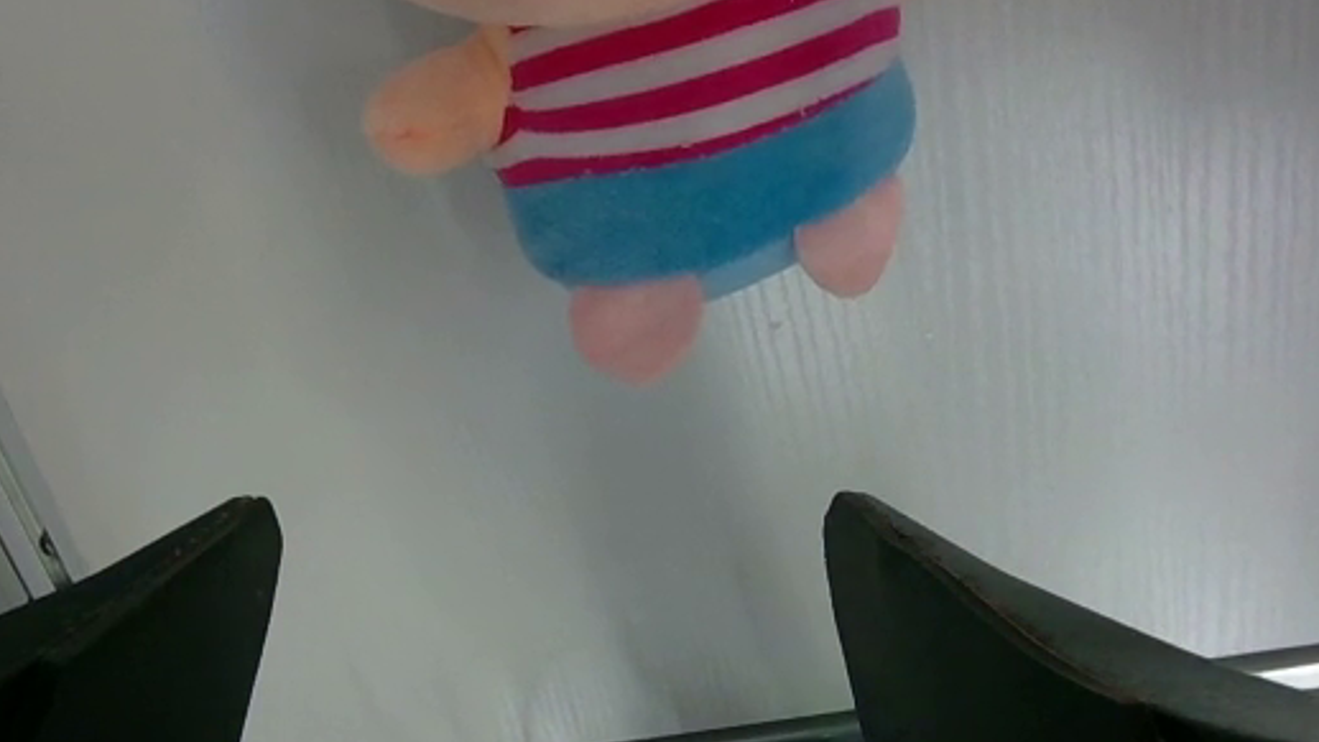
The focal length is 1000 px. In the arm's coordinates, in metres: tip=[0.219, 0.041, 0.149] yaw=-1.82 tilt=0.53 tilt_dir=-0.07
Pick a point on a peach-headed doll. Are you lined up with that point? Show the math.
Peach-headed doll: at (677, 85)
Spot straight below the gripper: (587, 363)
Offset right in the image: about 0.017 m
Offset up in the image: about 0.059 m
Image right, in the arm's axes = (cos(yaw), sin(yaw)) = (cos(-1.82), sin(-1.82)) = (-0.247, -0.969)
Image up, in the arm's axes = (-sin(yaw), cos(yaw)) = (0.969, -0.247)
Move = offset right * image right + offset up * image up = 0.017 * (-0.247, -0.969) + 0.059 * (0.969, -0.247) = (0.053, -0.031) m
Goal = tip + move = (0.219, 0.041) + (0.053, -0.031) = (0.272, 0.010) m
Distance to move = sqrt(0.053^2 + (-0.031)^2) = 0.061 m
Lined up (within 0.02 m)? 0.061 >= 0.02, so no
